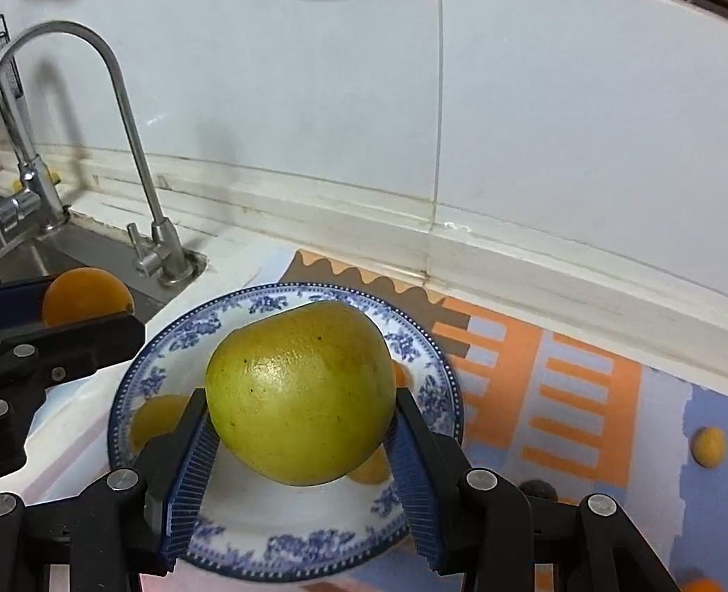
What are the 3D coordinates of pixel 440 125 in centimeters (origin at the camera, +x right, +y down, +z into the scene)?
(5.7, -12.0, 28.5)

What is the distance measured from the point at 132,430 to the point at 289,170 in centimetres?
26.1

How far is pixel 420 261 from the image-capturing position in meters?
0.35

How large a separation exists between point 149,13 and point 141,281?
27.3cm

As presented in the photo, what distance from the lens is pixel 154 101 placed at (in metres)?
0.38

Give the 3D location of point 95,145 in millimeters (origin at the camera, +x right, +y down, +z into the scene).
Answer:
(-364, -210, 477)

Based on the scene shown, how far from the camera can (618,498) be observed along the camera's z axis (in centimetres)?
20.6

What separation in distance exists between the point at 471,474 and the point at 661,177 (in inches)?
10.31

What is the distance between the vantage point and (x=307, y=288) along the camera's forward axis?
12.90 inches

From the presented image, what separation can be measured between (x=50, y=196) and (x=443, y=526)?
59.9cm

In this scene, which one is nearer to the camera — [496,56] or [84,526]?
[84,526]

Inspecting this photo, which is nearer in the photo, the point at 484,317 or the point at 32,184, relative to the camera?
the point at 484,317

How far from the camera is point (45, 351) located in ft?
0.34

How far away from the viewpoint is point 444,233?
1.085ft

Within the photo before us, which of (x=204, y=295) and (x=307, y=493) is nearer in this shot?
(x=307, y=493)

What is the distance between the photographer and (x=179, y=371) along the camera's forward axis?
27.1cm

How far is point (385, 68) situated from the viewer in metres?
0.27

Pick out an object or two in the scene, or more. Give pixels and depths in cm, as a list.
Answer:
- large green fruit (300,392): 8.9 cm
- patterned mat (593,403): 25.7 cm
